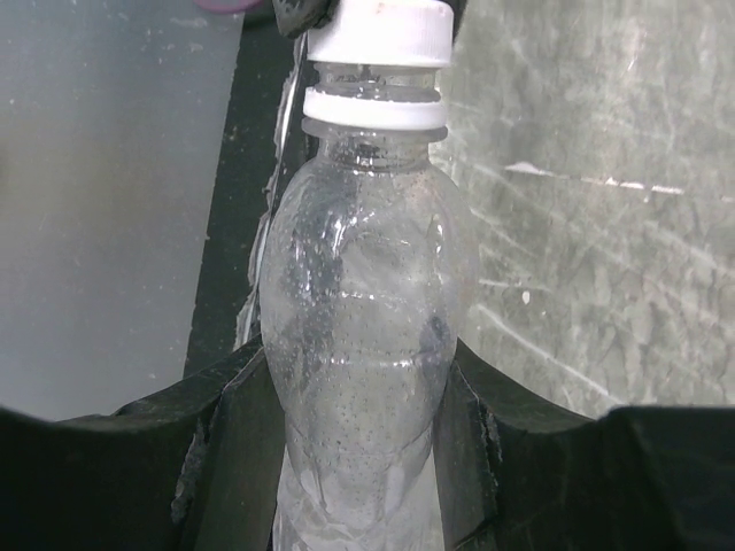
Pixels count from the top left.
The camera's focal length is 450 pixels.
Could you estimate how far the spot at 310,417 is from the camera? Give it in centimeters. It's 10.1 cm away.
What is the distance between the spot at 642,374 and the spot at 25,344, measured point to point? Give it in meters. Just about 0.518 m.
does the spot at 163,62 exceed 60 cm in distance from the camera no
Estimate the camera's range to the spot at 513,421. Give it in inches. Looks like 2.7 in.
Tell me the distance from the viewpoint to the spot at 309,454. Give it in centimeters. About 10.6 cm.
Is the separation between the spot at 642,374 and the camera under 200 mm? no
